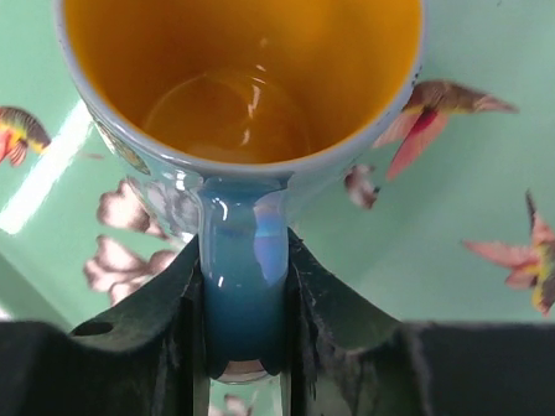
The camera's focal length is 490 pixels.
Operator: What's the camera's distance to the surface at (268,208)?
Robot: 4 inches.
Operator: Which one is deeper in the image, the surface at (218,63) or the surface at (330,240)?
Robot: The surface at (330,240).
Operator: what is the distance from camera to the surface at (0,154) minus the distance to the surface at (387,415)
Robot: 8 inches.
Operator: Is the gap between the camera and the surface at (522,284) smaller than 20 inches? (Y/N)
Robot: Y.
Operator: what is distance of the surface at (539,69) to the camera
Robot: 9 inches.
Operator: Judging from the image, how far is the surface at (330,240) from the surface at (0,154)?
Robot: 7 inches.
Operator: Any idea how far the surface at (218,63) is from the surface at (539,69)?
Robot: 6 inches.
